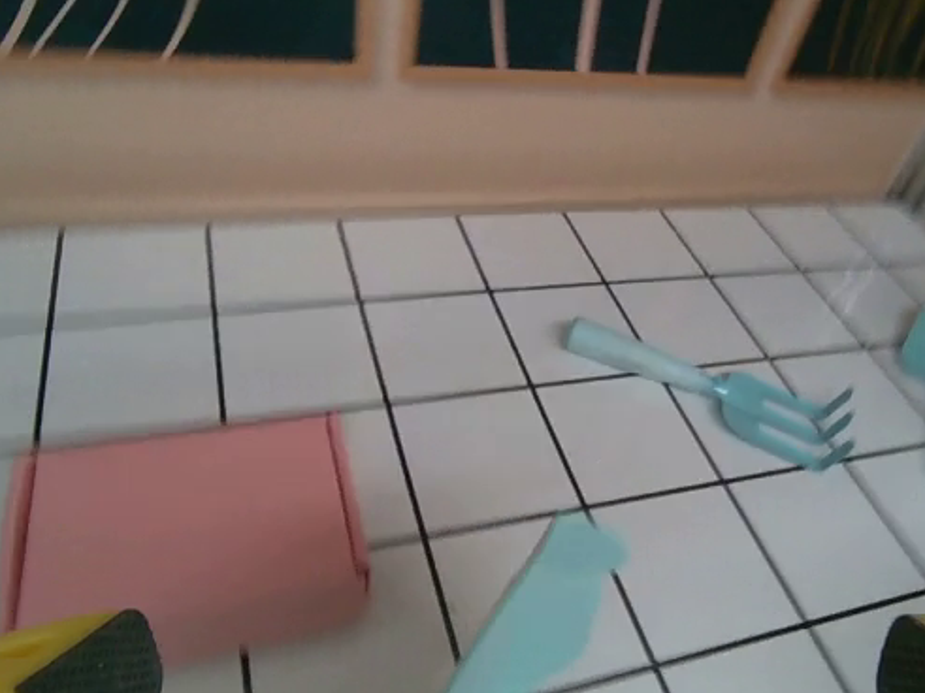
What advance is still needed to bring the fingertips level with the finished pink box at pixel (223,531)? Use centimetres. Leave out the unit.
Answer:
21.1
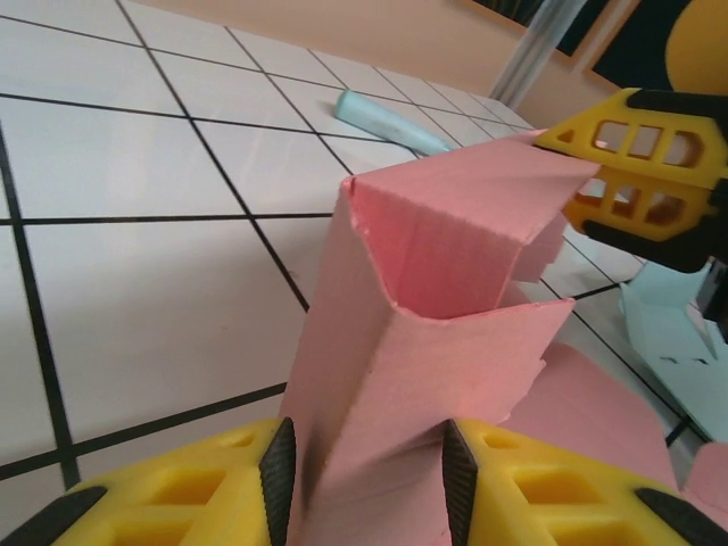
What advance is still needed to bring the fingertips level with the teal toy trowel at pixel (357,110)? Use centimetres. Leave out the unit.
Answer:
33.5
